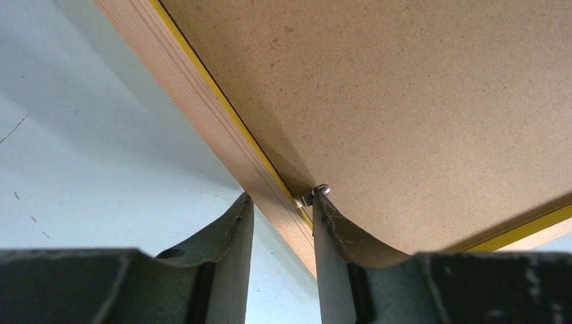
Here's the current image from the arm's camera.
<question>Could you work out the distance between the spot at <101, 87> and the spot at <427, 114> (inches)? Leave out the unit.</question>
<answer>5.8</answer>
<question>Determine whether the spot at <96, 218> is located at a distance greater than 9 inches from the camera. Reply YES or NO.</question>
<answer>NO.</answer>
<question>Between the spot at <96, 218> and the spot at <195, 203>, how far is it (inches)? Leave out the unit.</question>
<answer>2.1</answer>
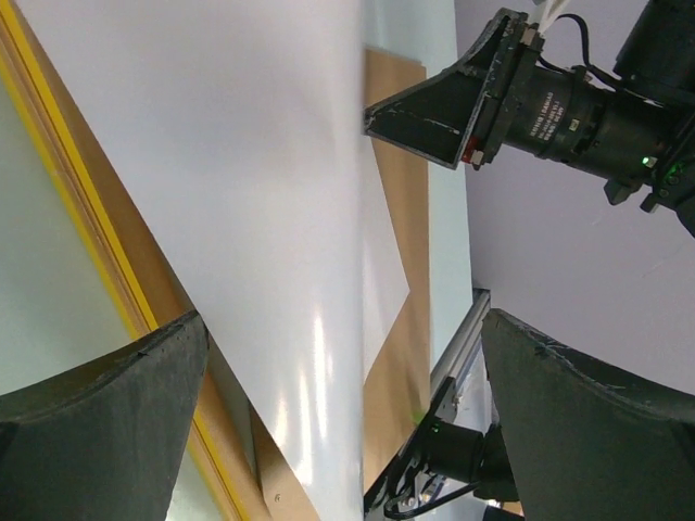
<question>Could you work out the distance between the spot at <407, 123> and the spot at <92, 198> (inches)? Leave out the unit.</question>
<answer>8.1</answer>
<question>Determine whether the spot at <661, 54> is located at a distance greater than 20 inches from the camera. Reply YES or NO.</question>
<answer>NO.</answer>
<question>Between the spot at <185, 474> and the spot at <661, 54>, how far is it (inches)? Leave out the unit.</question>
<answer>14.6</answer>
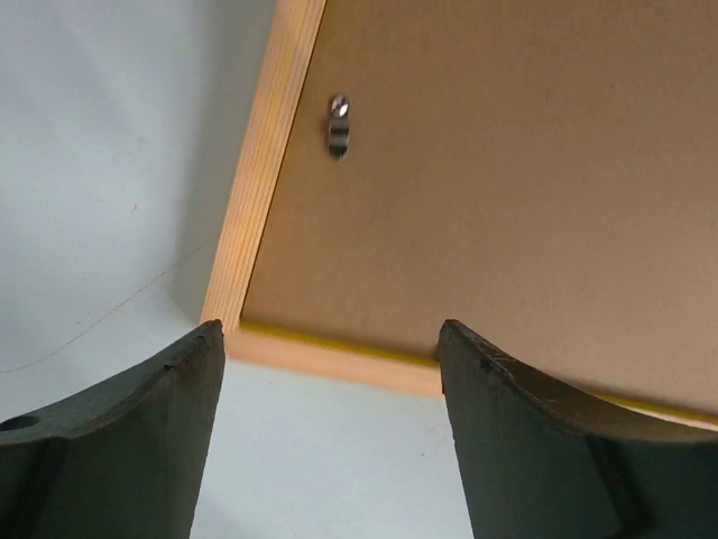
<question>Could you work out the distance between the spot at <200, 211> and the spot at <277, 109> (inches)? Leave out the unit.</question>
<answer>2.1</answer>
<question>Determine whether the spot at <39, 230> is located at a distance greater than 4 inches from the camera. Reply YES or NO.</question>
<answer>YES.</answer>
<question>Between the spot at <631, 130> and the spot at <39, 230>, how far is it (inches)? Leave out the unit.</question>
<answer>9.7</answer>
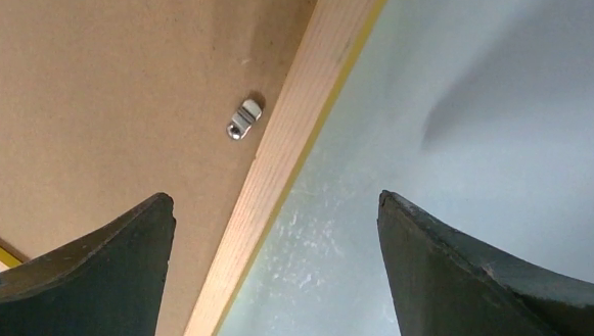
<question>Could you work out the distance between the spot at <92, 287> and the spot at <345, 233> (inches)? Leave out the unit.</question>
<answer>4.8</answer>
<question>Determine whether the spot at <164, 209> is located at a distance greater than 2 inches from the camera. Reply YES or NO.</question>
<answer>YES.</answer>
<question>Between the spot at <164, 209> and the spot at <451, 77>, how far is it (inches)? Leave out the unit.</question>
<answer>3.9</answer>
